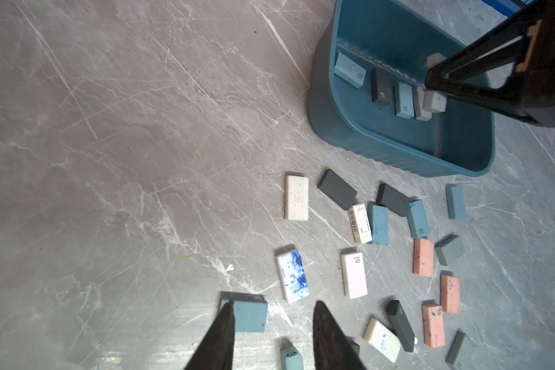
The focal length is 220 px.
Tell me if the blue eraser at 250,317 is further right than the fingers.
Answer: no
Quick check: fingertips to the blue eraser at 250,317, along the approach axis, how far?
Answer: 2.7 inches
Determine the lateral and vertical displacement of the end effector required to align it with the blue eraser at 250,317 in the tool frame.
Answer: left: 0.9 inches, down: 4.0 inches
